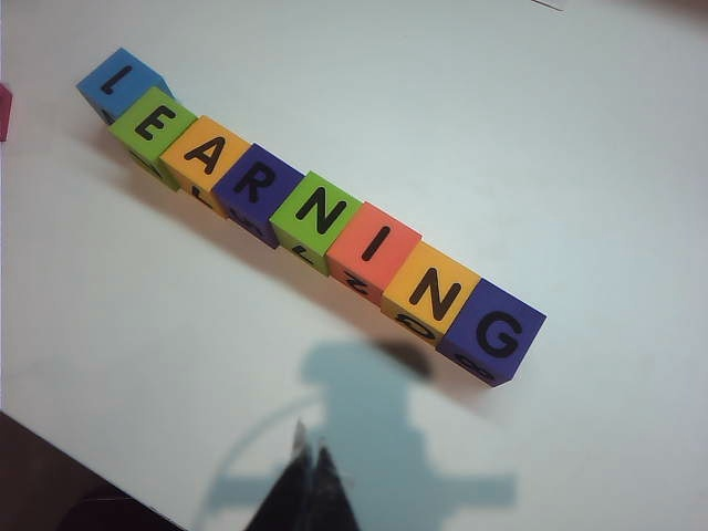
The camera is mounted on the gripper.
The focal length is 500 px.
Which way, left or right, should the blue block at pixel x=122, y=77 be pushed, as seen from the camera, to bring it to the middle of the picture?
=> right
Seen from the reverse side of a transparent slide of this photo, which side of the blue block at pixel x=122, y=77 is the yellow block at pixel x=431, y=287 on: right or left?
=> left
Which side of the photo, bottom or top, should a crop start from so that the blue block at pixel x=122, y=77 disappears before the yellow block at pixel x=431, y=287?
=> top
